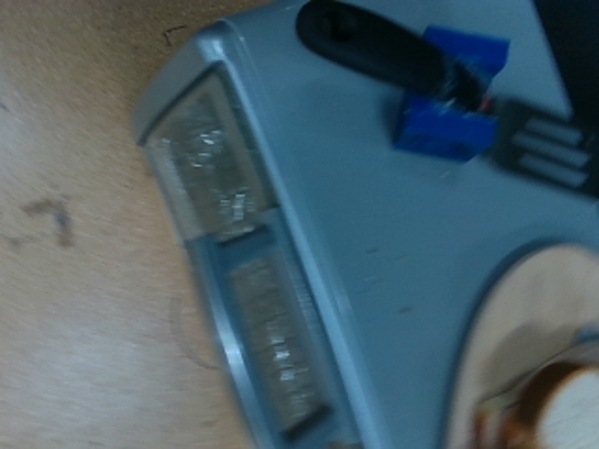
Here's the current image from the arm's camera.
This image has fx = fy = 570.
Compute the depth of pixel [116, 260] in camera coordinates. 0.492 meters
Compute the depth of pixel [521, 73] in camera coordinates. 0.331 meters
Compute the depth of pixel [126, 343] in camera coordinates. 0.492 meters
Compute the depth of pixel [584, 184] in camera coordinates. 0.342 meters
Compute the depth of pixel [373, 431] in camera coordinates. 0.295 meters
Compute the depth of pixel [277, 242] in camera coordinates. 0.289 meters
